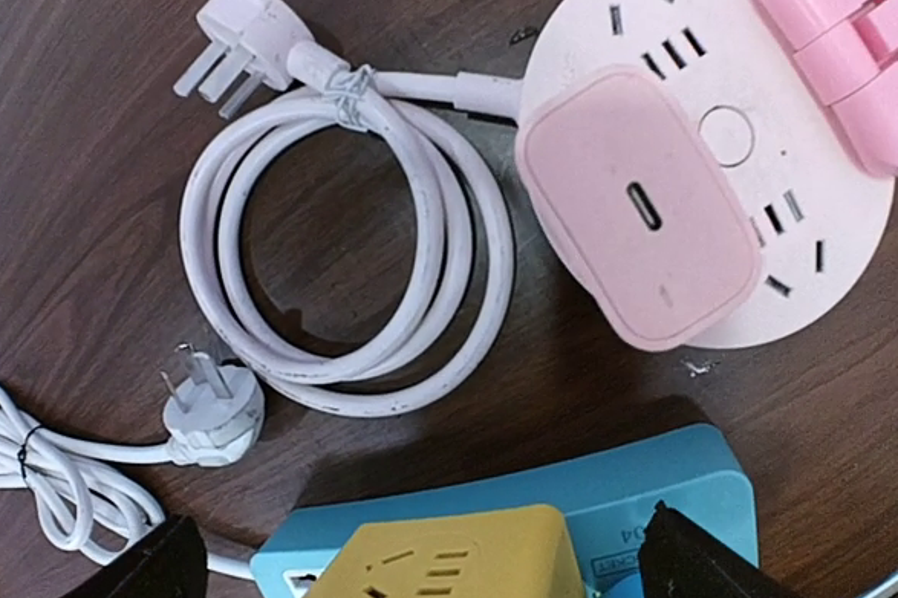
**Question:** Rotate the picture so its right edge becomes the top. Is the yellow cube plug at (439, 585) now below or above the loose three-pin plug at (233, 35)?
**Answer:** Above

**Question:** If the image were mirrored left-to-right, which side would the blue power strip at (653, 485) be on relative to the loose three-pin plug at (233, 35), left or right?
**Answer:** Left

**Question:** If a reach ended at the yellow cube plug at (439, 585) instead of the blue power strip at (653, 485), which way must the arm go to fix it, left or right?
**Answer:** Right

